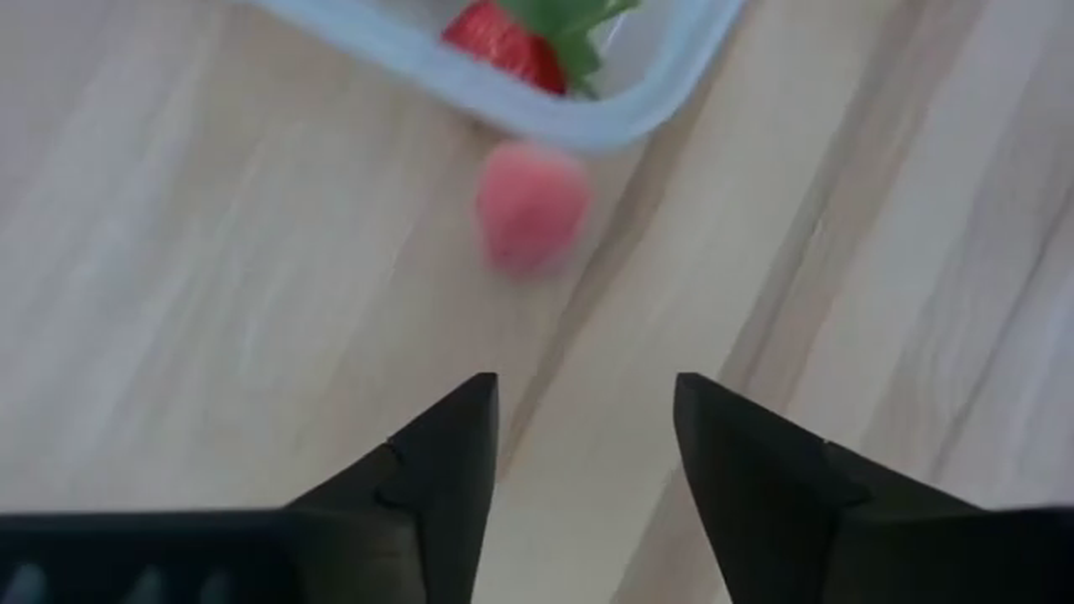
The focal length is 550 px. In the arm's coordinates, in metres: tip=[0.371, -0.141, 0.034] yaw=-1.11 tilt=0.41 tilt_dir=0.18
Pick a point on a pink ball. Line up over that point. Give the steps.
Pink ball: at (534, 195)
Where the gripper would land: (562, 384)
Offset right in the picture ≈ -0.010 m
Offset up in the picture ≈ 0.044 m
Picture right, in the arm's axes = (cos(yaw), sin(yaw)) = (cos(-1.11), sin(-1.11)) = (0.445, -0.896)
Picture up, in the arm's axes = (-sin(yaw), cos(yaw)) = (0.896, 0.445)
Move = offset right * picture right + offset up * picture up = -0.010 * (0.445, -0.896) + 0.044 * (0.896, 0.445) = (0.035, 0.029) m
Goal = tip + move = (0.371, -0.141) + (0.035, 0.029) = (0.406, -0.112) m
Length of the move = sqrt(0.035^2 + 0.029^2) = 0.045 m
Lined up before moving (within 0.02 m)? 0.045 >= 0.02, so no
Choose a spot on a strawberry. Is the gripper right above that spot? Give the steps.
Strawberry: at (524, 34)
Where the gripper would land: (562, 384)
Offset right in the picture ≈ -0.012 m
Offset up in the picture ≈ 0.079 m
Picture right, in the arm's axes = (cos(yaw), sin(yaw)) = (cos(-1.11), sin(-1.11)) = (0.445, -0.896)
Picture up, in the arm's axes = (-sin(yaw), cos(yaw)) = (0.896, 0.445)
Move = offset right * picture right + offset up * picture up = -0.012 * (0.445, -0.896) + 0.079 * (0.896, 0.445) = (0.065, 0.046) m
Goal = tip + move = (0.371, -0.141) + (0.065, 0.046) = (0.436, -0.095) m
Length of the move = sqrt(0.065^2 + 0.046^2) = 0.080 m
Lined up (within 0.02 m)? 0.080 >= 0.02, so no
